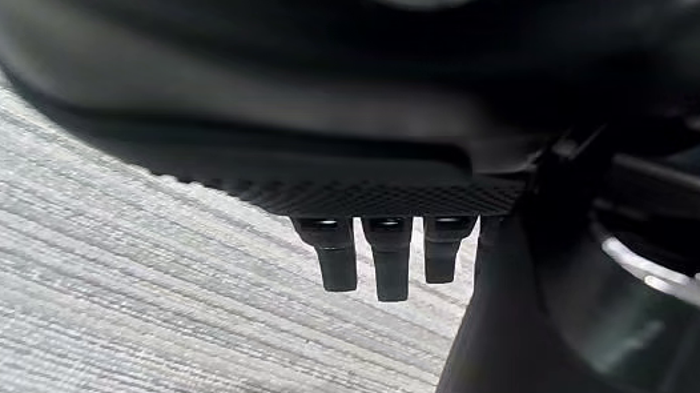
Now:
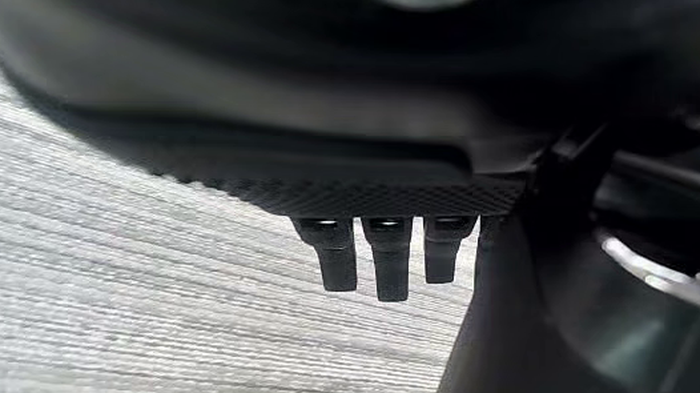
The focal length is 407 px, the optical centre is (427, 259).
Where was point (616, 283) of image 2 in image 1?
on the gripper
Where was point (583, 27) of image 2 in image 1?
on the gripper
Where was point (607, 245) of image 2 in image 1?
on the gripper
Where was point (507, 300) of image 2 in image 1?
on the gripper
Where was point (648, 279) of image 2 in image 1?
on the gripper
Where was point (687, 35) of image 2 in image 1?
on the gripper
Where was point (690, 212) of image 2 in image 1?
on the gripper
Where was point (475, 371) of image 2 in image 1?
on the gripper
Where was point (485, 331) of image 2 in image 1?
on the gripper
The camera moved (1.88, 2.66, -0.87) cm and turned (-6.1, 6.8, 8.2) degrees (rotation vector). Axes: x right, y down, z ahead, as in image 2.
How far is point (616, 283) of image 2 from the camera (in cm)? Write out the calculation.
Same point in image 1: it moves with the camera, so can't triangulate
Estimated depth: about 5.0 cm
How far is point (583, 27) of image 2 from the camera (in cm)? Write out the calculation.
Same point in image 1: it moves with the camera, so can't triangulate
Estimated depth: about 4.6 cm
